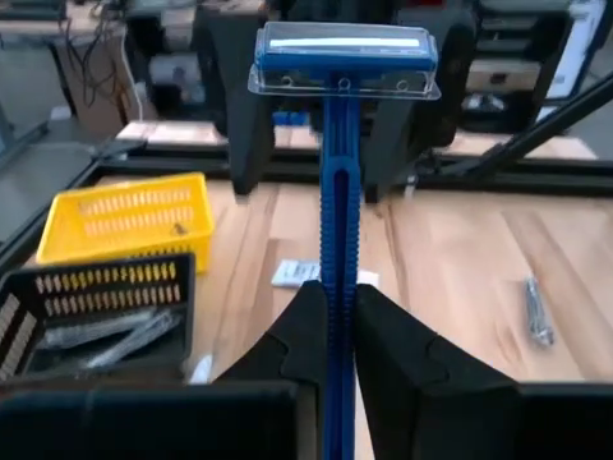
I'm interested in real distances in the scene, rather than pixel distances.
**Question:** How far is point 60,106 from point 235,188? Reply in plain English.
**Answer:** Straight line: 337.2cm.

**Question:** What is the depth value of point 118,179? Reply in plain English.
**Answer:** Roughly 55.2cm.

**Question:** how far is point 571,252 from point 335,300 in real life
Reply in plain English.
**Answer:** I'd say 44.7cm.

